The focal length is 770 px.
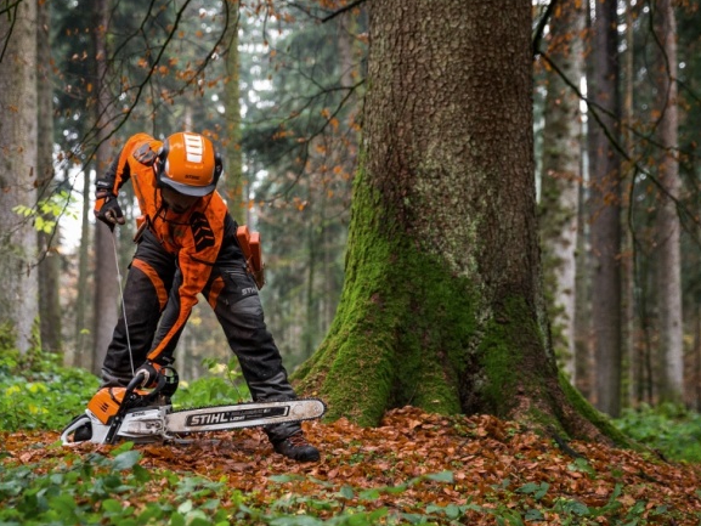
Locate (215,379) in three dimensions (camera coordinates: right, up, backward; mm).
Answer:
(-1374, -1188, -7834)

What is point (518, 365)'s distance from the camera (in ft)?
20.2

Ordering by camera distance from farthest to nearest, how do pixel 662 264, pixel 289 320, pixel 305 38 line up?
pixel 289 320 > pixel 305 38 > pixel 662 264

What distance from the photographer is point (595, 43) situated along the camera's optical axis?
44.6 feet

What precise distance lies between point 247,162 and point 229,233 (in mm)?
13263

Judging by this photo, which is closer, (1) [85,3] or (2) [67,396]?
(2) [67,396]

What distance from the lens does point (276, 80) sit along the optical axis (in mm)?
30735

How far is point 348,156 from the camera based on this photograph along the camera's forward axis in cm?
1253

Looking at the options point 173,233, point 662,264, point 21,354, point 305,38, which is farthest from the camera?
point 305,38

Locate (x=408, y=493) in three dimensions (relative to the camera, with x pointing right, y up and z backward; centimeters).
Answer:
(34, -134, -447)

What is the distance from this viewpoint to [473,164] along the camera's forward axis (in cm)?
636

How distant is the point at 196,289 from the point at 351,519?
232cm

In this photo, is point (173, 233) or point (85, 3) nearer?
point (173, 233)

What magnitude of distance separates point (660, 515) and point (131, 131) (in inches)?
965

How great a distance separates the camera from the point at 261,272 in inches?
208

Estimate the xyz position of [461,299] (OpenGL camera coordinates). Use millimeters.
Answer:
(894, -295, -6244)

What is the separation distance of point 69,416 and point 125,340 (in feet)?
6.34

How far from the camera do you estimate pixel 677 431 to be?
11.7m

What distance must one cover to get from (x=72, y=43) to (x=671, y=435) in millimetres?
17288

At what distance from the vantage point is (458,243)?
20.7ft

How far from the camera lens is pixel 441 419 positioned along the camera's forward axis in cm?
574

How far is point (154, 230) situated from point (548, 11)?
455 centimetres

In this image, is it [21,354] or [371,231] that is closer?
[371,231]
